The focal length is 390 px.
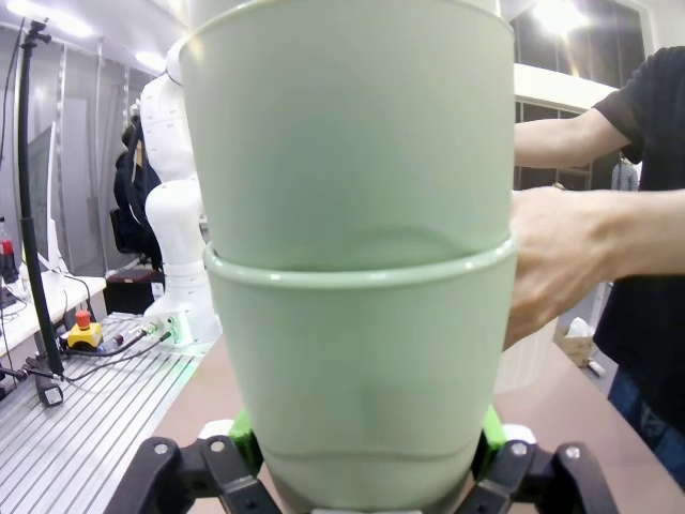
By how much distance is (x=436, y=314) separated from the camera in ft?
0.21

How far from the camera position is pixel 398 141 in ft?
0.19

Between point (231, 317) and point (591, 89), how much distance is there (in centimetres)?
698.5

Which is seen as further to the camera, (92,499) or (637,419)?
(637,419)

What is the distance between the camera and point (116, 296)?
7.164 feet

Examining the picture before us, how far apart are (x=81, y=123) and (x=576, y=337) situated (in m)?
4.96

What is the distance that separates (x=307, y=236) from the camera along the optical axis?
0.06 m

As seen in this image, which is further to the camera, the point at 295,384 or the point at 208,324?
the point at 208,324

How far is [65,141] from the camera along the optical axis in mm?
3059

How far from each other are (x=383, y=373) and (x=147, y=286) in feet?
8.22

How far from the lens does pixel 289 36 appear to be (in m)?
0.05

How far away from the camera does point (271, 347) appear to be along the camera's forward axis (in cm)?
7.1

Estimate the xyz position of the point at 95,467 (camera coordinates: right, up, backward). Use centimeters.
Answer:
(-40.5, -32.6, -47.1)

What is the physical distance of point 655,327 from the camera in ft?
1.47

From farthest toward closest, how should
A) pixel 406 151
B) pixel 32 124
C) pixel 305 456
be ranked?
pixel 32 124, pixel 305 456, pixel 406 151

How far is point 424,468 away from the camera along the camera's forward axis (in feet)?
0.27

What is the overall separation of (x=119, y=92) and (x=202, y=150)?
16.738ft

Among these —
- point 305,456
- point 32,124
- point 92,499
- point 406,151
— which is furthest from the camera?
point 32,124

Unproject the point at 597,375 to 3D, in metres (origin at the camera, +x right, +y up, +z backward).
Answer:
(1.735, -0.730, -2.124)

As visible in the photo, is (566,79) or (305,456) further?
(566,79)

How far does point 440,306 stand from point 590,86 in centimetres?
697.4

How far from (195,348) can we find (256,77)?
2.987 ft

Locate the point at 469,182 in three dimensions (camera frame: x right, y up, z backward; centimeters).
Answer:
(2.2, 1.5, -6.3)
